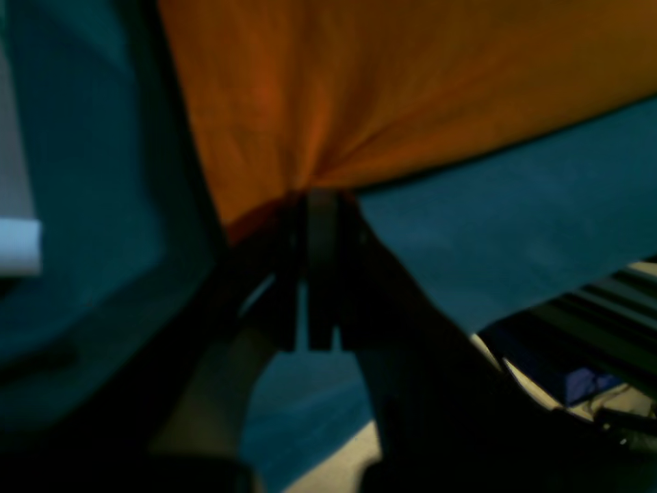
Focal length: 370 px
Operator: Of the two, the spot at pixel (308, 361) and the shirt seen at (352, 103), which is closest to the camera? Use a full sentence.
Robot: Measured from the camera, the closer of the spot at pixel (308, 361) and the shirt seen at (352, 103) is the shirt seen at (352, 103).
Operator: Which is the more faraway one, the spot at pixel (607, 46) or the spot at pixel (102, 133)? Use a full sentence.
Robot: Of the pair the spot at pixel (607, 46) and the spot at pixel (102, 133), the one farther out is the spot at pixel (607, 46).
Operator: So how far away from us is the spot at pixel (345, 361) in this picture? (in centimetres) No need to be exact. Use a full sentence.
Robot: The camera depth at the spot at pixel (345, 361) is 14 cm.
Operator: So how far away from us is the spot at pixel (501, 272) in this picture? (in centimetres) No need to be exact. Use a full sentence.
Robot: The spot at pixel (501, 272) is at a depth of 15 cm.
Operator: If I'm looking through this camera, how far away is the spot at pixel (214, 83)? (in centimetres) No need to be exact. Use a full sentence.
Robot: Seen from the camera, the spot at pixel (214, 83) lies at a depth of 10 cm.
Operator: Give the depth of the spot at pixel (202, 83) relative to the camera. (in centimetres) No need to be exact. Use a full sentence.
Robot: Looking through the camera, the spot at pixel (202, 83) is about 10 cm away.
